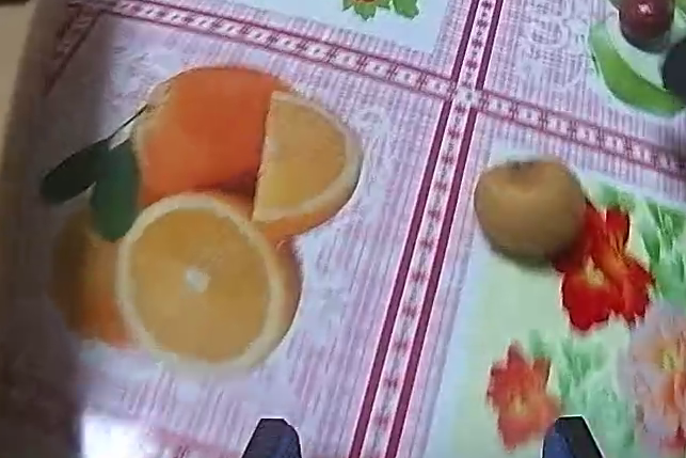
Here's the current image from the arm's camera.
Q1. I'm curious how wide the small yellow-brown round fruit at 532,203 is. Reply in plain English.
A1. Approximately 2.7cm.

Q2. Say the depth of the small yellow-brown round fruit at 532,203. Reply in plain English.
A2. Roughly 15.5cm from the viewpoint.

